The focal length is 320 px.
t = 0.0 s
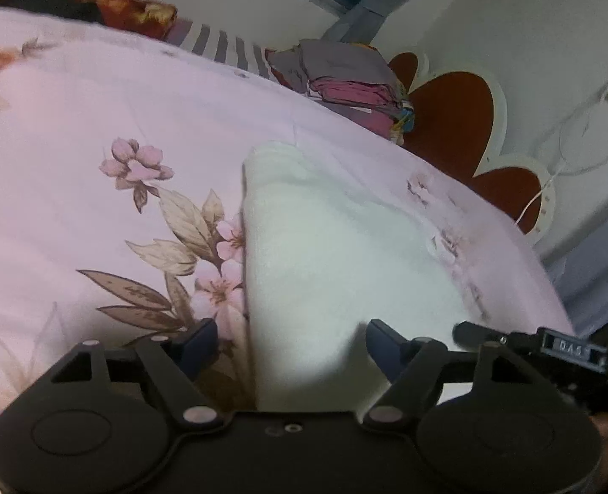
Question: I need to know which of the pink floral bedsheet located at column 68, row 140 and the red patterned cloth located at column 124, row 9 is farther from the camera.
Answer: The red patterned cloth.

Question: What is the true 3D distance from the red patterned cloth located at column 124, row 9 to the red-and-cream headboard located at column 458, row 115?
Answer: 142.1 centimetres.

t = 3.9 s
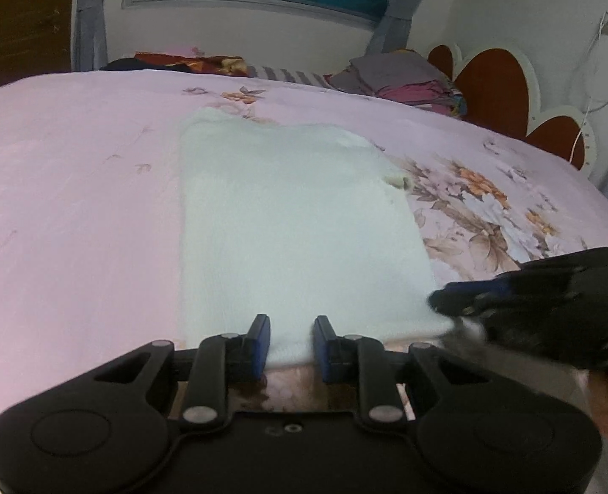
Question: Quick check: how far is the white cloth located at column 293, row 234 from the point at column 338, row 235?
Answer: 3.1 centimetres.

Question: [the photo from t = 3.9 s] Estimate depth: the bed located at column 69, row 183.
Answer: 20.7 centimetres.

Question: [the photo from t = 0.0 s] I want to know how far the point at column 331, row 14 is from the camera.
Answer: 140.4 centimetres.

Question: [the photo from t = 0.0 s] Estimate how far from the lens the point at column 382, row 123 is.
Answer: 123.4 centimetres.

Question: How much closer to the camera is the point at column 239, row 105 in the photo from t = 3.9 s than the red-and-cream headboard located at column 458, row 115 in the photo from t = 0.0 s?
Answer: 81.9 centimetres.

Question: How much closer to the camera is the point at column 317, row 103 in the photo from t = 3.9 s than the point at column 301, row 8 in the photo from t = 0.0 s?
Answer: 87.7 centimetres.

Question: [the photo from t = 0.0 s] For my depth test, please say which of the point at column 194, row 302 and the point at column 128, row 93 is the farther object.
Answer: The point at column 128, row 93.

